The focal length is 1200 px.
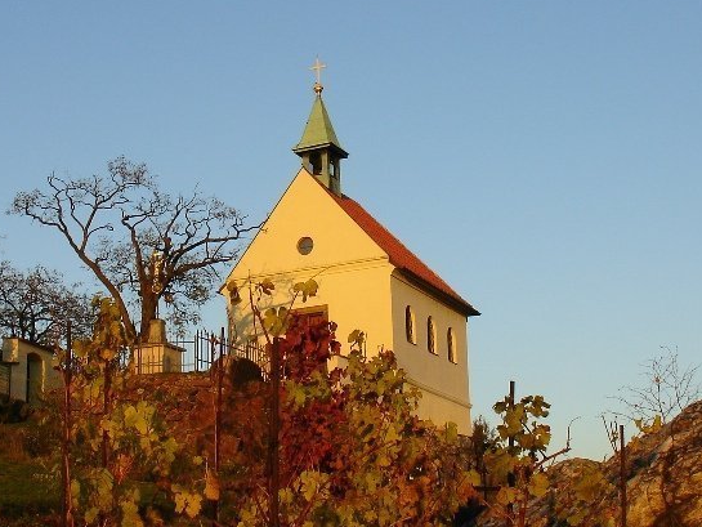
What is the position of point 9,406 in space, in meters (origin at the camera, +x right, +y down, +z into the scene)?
(-7.22, 3.03, 24.89)

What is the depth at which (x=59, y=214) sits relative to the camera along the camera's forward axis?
1623 inches

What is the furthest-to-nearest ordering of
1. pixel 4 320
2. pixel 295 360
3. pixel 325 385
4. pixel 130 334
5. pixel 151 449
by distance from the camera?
1. pixel 4 320
2. pixel 295 360
3. pixel 325 385
4. pixel 130 334
5. pixel 151 449

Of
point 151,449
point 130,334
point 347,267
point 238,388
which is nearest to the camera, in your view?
point 151,449

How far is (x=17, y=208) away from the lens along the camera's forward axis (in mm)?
41198

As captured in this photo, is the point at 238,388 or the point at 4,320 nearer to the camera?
the point at 238,388

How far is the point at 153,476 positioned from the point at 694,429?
508 centimetres

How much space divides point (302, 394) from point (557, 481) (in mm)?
4650

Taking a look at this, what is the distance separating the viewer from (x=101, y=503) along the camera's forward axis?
5.72 m

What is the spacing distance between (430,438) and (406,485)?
1.84 m

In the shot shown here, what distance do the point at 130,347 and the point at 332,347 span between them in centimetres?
876

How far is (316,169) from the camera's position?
35138 mm

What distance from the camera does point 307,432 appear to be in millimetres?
14764

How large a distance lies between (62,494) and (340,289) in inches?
948

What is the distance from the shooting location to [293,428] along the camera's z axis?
14770 millimetres

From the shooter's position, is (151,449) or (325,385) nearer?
(151,449)

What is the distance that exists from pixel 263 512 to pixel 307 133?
93.2ft

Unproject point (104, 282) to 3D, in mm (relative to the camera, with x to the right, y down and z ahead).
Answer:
(-8363, 661, 40209)

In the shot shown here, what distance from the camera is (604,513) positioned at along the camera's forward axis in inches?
262

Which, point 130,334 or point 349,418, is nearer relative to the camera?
point 130,334

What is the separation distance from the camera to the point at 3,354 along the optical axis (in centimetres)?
3110

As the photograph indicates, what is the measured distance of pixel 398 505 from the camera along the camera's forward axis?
8.49 meters

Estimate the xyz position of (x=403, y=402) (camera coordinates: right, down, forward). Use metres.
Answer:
(0.40, 1.07, 9.23)
